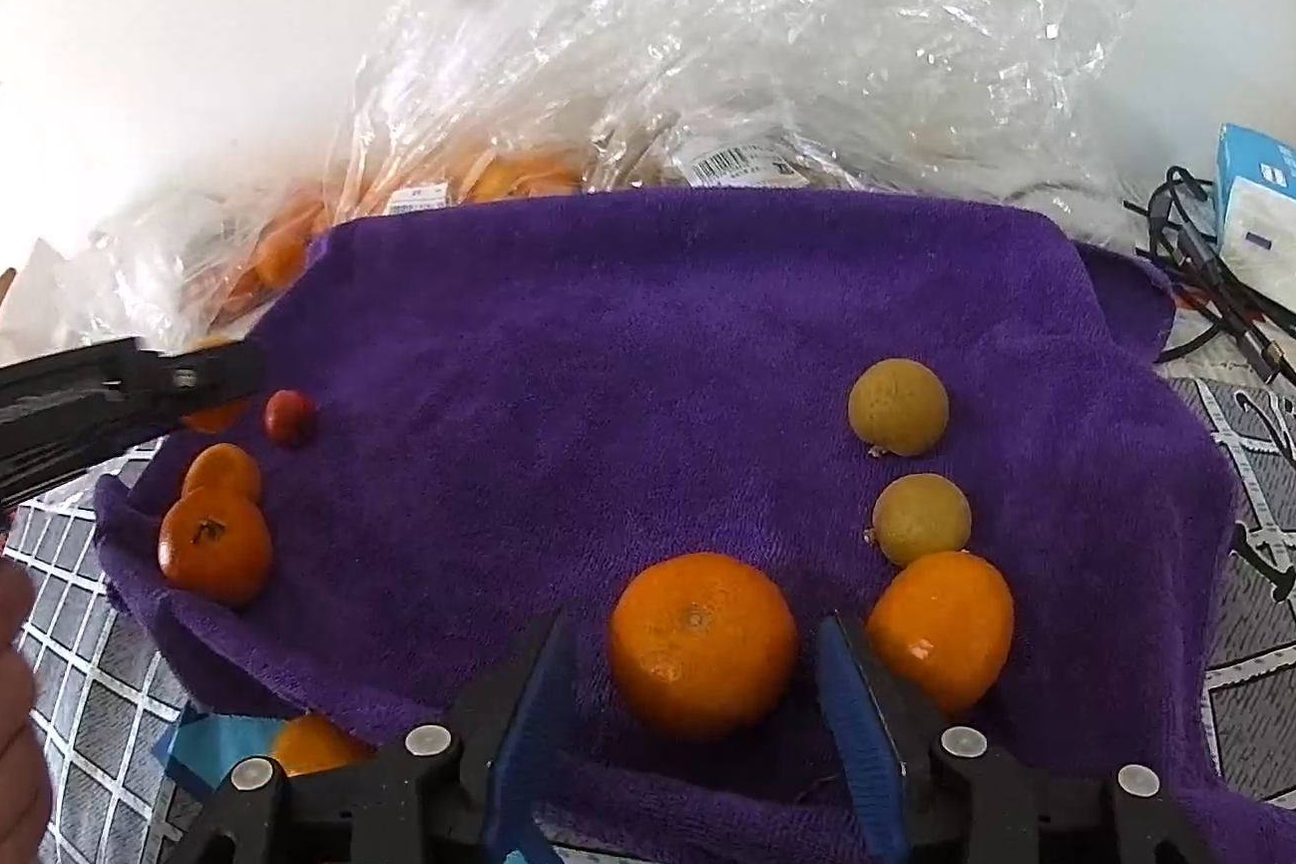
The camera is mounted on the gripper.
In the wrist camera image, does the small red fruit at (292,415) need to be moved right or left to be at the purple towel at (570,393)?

right

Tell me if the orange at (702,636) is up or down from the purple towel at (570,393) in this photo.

down

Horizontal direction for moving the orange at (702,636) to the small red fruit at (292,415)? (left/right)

left

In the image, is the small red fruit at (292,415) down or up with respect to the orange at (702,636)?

up

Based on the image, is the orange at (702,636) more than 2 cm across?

yes

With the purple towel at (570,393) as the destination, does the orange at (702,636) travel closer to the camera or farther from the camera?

farther

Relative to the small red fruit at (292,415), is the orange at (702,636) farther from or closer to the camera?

closer

